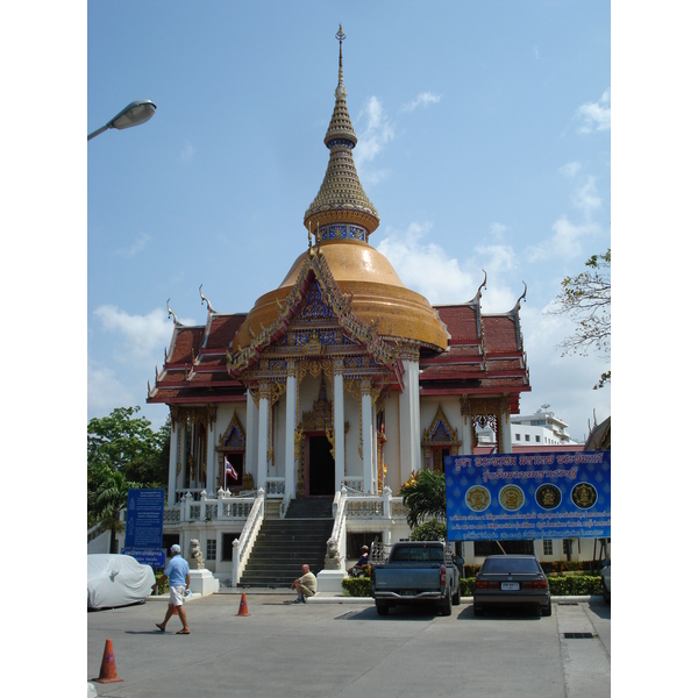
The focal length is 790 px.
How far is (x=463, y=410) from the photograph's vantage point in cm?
2867

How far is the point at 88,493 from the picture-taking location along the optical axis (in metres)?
26.1

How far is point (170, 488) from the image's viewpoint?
96.1 ft

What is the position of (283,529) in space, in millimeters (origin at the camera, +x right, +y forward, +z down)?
(-1769, 21391, 4869)

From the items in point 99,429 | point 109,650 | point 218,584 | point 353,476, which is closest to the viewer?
point 109,650

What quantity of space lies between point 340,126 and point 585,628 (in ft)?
88.2

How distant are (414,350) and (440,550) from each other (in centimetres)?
1324

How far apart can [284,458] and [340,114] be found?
17188 millimetres

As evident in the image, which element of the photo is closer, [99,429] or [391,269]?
[391,269]

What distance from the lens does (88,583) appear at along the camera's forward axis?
16.5m

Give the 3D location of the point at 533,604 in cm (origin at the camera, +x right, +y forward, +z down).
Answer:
(321, 1385, 445)

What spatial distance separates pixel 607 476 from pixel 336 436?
28.2ft

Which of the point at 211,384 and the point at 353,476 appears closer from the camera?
the point at 353,476

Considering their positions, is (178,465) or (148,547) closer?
(148,547)

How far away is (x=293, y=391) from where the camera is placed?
24.4m

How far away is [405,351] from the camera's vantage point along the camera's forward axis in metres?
27.8

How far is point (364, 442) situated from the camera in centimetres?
2388

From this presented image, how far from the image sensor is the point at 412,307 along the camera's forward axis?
1136 inches

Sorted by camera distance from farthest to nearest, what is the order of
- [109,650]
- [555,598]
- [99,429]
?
[99,429] > [555,598] > [109,650]

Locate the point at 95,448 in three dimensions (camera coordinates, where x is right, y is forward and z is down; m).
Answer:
(-14.40, 45.22, 5.66)

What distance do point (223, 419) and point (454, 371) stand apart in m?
8.78

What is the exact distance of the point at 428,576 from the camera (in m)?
14.0

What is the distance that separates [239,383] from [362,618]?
51.2ft
